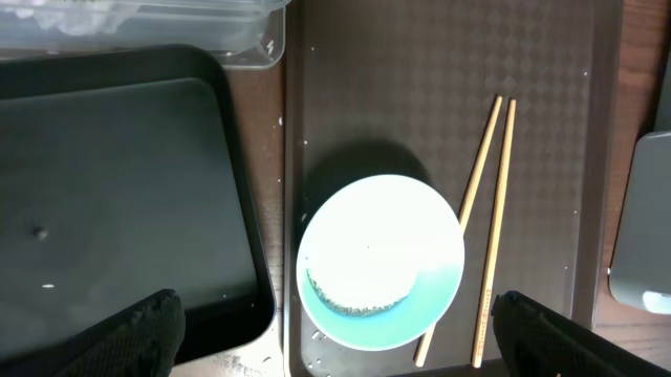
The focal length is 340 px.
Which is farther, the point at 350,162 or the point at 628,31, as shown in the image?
the point at 628,31

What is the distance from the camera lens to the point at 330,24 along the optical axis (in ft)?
0.825

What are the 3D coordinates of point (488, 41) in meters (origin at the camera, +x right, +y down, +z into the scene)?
(0.127, -0.126, 0.287)

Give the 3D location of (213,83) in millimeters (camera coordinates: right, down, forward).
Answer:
(-84, -72, 229)

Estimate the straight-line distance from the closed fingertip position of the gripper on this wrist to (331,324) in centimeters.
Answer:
15.4

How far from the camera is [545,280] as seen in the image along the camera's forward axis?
32.4cm

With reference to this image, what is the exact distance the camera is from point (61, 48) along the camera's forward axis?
19.5cm

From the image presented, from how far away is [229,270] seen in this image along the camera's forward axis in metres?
0.247

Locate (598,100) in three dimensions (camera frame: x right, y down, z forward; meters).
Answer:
(0.247, -0.085, 0.319)

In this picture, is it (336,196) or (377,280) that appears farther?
(377,280)

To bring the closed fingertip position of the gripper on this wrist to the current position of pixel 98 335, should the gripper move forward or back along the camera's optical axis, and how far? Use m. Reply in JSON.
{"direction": "back", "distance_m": 0.029}

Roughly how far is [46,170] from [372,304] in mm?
240

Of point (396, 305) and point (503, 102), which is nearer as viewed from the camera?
point (396, 305)

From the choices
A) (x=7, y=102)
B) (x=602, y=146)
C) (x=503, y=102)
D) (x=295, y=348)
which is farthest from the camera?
(x=602, y=146)

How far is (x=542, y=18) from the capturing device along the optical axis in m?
0.299

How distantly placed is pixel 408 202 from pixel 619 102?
25.8 centimetres

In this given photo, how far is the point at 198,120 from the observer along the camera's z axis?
0.233 metres

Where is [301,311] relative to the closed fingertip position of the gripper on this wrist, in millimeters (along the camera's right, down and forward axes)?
(-27, 61, 169)

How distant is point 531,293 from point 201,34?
34.6 centimetres

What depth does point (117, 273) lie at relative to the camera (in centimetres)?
22.8

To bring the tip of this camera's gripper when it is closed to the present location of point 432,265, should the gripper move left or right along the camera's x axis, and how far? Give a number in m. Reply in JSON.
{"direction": "right", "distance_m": 0.074}

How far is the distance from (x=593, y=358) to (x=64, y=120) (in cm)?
27.6

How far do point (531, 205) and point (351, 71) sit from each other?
0.671ft

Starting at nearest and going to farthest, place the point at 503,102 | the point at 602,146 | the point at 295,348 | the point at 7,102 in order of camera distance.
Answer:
the point at 7,102, the point at 295,348, the point at 503,102, the point at 602,146

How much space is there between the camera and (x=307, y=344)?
0.268m

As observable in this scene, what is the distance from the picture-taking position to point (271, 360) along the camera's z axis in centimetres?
26.4

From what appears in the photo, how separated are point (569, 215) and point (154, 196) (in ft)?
1.183
